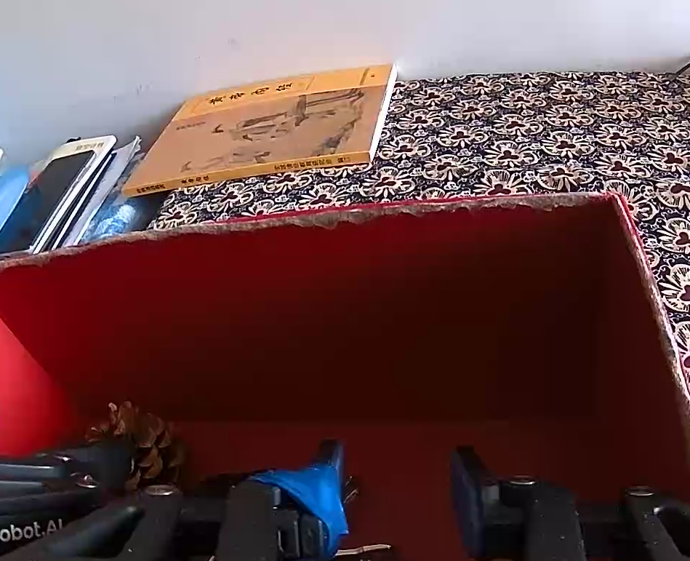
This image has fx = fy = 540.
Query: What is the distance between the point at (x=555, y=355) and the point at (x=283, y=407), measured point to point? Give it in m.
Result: Close to 0.127 m.
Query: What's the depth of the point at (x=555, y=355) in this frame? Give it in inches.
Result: It's roughly 7.8 in from the lens.
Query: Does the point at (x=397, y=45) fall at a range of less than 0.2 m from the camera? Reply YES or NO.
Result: NO
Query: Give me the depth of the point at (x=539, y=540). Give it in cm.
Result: 6.7 cm from the camera.
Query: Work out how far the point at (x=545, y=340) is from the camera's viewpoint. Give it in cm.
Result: The point at (x=545, y=340) sits about 19.3 cm away.
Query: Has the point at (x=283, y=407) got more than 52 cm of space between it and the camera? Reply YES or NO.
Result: NO
